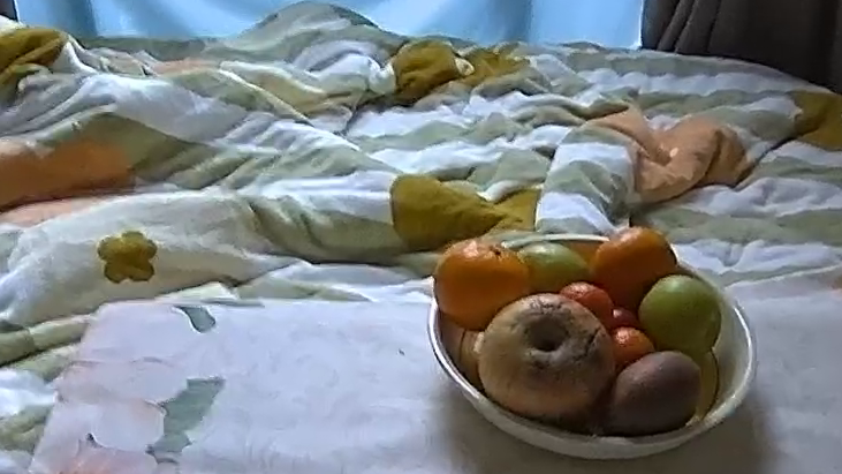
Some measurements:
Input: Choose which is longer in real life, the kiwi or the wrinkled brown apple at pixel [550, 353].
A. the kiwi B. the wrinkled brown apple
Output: B
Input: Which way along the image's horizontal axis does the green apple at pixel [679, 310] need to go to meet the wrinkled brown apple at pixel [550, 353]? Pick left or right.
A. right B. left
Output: B
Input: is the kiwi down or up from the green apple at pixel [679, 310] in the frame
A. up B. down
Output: B
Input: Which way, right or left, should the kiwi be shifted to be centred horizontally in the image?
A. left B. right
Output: A
